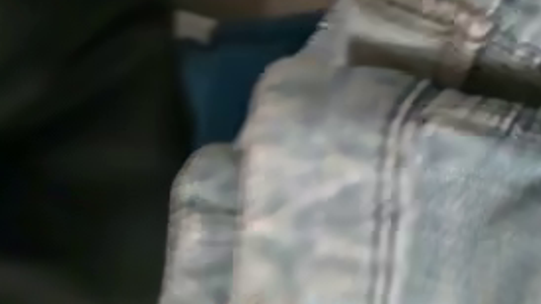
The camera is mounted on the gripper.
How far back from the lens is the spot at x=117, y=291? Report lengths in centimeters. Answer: Roughly 21.5 centimeters from the viewpoint.
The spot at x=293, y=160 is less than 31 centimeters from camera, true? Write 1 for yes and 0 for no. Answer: 1
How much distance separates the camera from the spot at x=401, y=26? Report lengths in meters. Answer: Around 0.162 meters.
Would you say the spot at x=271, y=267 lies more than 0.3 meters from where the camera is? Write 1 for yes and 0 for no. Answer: 0
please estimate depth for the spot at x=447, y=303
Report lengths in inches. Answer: 6.1 inches or so.
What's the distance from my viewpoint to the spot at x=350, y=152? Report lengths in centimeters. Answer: That's 15.4 centimeters.
